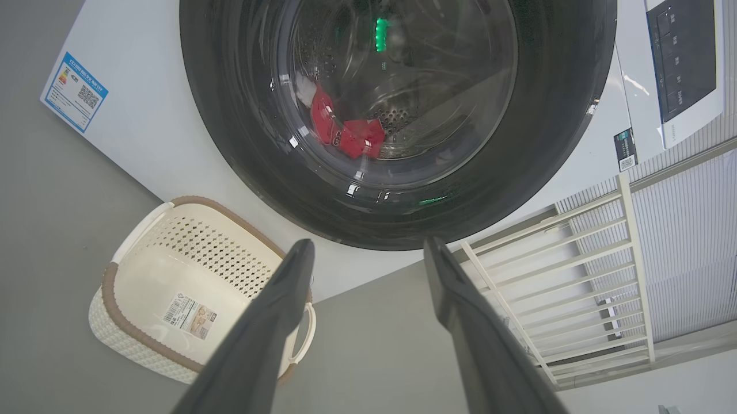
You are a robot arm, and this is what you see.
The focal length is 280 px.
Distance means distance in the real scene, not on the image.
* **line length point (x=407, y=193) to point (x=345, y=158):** 121 mm
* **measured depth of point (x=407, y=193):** 430 mm
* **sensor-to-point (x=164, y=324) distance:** 426 mm
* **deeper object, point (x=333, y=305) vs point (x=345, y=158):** Point (x=333, y=305)
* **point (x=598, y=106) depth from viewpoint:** 354 mm
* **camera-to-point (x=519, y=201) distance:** 390 mm
